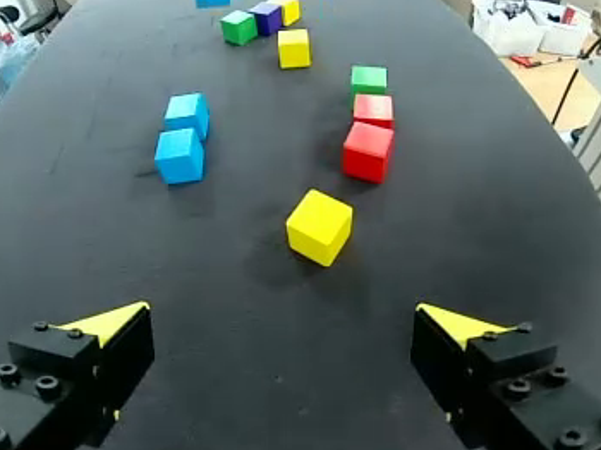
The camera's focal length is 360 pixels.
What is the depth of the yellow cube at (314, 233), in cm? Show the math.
Real span ≈ 4.0 cm
Edge pixels: (303, 255), (333, 199)
Span in the image = √((333 − 303)² + (255 − 199)²) = 64 px
Distance from the camera = focal length × real span / span in the image = 360 × 4.0 / 64 = 22.5 cm
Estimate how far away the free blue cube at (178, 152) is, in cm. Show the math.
Real span ≈ 4.1 cm
Edge pixels: (176, 131), (183, 182)
Span in the image = √((183 − 176)² + (182 − 131)²) = 51 px
Distance from the camera = focal length × real span / span in the image = 360 × 4.1 / 51 = 28.9 cm
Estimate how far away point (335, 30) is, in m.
0.417
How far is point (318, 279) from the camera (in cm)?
22.2
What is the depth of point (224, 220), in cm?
25.7
